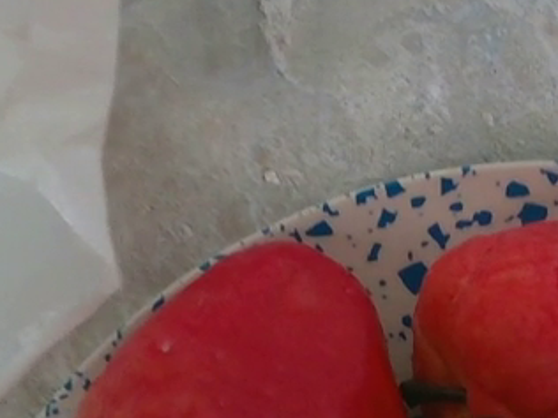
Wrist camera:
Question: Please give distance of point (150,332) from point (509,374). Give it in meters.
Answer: 0.053

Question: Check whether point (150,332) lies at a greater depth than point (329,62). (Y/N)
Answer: N.

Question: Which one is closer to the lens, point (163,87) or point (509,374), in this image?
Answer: point (509,374)

